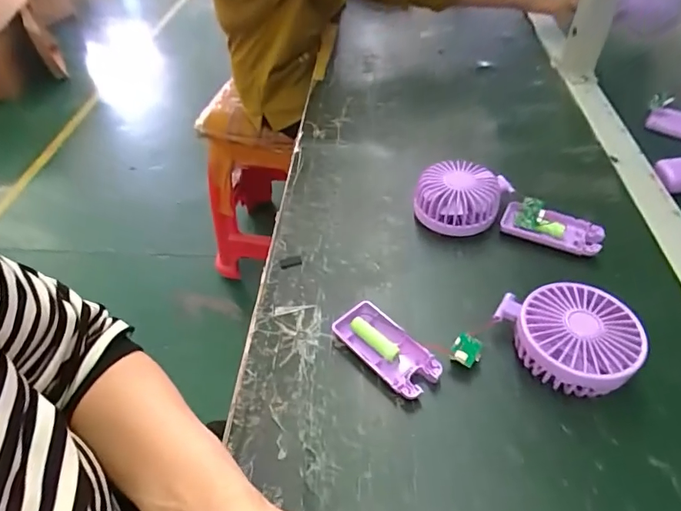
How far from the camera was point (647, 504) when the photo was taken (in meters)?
0.305

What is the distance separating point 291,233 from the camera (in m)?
0.496

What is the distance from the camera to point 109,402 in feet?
0.956

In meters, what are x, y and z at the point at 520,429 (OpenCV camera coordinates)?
(0.134, 0.130, 0.343)

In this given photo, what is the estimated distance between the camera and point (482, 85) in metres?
0.701

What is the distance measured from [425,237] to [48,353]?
14.02 inches

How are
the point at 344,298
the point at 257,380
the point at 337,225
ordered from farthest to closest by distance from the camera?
the point at 337,225 > the point at 344,298 > the point at 257,380

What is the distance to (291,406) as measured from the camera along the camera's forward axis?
36.0cm

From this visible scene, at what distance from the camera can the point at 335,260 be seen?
46.6 centimetres

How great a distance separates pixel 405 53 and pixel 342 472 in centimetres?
82.2

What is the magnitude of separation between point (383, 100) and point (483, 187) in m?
0.292

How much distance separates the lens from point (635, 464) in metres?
0.324

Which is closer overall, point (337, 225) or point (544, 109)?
point (337, 225)

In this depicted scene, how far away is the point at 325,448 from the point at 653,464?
231mm

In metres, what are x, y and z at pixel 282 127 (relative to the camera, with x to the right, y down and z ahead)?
(-0.130, -0.285, 1.003)

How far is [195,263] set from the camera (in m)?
1.497

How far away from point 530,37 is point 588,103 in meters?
0.295

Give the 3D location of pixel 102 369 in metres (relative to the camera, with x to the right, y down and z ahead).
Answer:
(-0.166, 0.080, 0.310)

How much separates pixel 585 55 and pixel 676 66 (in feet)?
0.904

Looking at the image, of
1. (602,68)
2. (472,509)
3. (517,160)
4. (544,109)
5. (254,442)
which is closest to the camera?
(472,509)

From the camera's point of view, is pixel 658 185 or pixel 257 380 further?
pixel 658 185

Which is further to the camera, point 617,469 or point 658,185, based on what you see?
point 658,185

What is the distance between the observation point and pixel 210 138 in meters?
1.073
